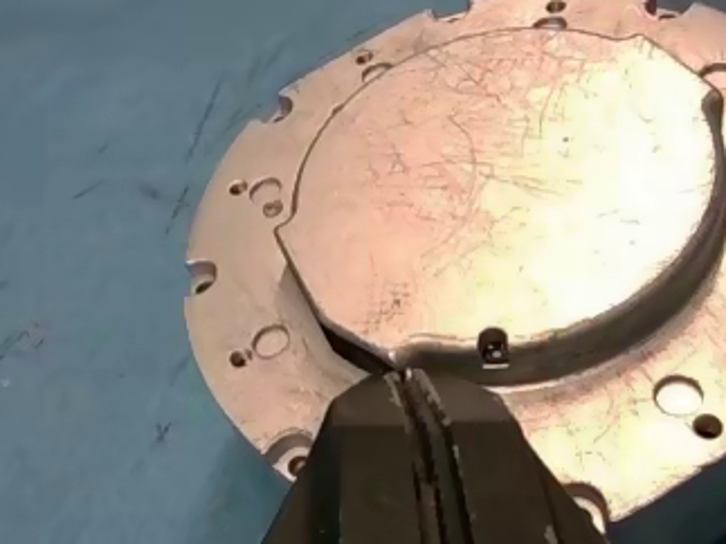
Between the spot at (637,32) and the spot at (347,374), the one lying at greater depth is the spot at (637,32).
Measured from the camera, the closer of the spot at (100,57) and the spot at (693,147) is the spot at (693,147).
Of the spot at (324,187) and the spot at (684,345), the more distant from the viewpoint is the spot at (324,187).
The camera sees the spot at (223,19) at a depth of 29.1 cm.
